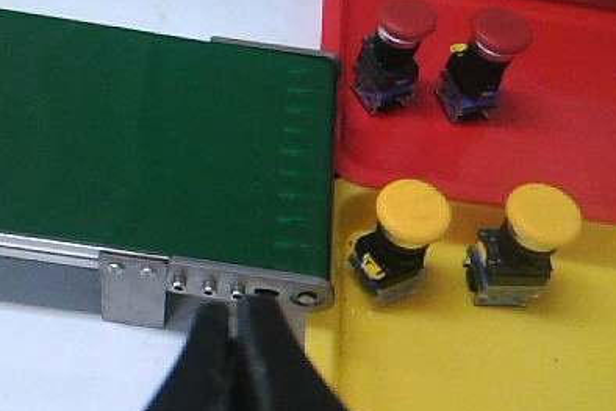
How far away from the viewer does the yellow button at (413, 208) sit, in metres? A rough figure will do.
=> Approximately 0.38 metres.
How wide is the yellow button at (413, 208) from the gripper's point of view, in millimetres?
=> Approximately 36 millimetres.
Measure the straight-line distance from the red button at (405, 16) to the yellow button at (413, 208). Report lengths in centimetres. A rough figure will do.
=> Approximately 14 centimetres.
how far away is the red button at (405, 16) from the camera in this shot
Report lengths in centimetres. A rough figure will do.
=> Approximately 47 centimetres.
